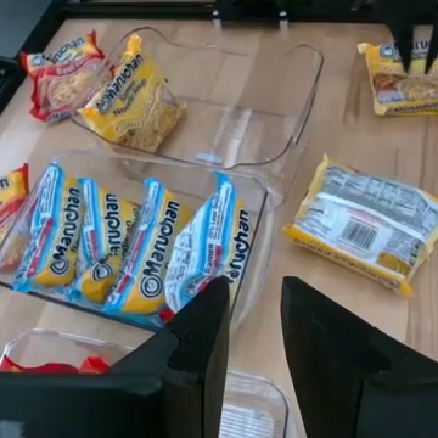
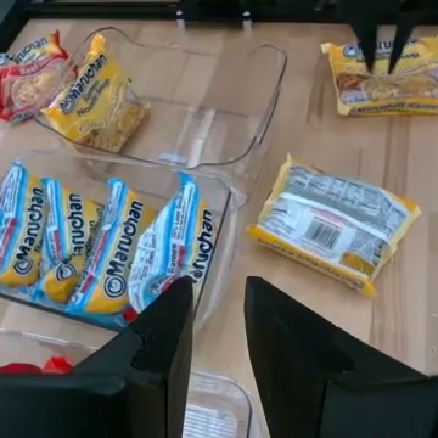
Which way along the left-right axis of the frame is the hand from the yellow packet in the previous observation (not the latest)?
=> left
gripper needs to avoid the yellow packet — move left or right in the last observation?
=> left
